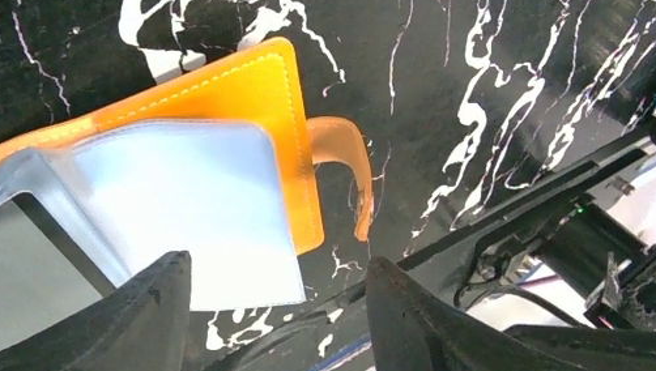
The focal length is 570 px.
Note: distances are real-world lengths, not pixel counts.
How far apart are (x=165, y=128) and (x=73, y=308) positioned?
7.2 cm

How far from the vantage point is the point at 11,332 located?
0.164 m

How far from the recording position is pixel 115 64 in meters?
0.147

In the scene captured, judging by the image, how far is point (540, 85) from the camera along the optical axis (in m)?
0.307

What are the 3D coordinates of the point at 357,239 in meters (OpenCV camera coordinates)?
(0.015, 0.028, 0.298)

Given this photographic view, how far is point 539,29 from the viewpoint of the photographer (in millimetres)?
267

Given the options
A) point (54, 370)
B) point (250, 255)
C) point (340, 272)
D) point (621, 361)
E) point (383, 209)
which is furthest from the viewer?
point (340, 272)

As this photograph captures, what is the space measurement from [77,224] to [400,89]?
136 millimetres

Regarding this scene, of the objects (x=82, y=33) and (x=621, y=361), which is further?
(x=621, y=361)

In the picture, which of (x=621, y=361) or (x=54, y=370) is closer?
(x=54, y=370)

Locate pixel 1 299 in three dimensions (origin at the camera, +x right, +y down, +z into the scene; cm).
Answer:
(-9.3, 3.3, 15.4)

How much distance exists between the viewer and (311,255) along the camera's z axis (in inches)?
11.07

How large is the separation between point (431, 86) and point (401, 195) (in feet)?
0.225

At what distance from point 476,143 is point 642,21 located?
0.397ft

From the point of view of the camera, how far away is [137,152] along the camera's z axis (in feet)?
0.491

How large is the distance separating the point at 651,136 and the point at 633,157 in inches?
0.98

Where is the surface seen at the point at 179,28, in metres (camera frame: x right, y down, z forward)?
(-0.041, -0.043, 0.152)

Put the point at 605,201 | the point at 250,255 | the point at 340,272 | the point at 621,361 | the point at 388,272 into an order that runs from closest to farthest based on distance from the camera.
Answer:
the point at 388,272
the point at 621,361
the point at 250,255
the point at 340,272
the point at 605,201

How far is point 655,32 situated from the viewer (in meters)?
0.351

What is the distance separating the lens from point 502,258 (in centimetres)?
44.5

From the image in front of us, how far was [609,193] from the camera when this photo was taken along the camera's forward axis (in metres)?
0.511

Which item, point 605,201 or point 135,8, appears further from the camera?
point 605,201

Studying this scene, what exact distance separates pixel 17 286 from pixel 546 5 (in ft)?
0.783
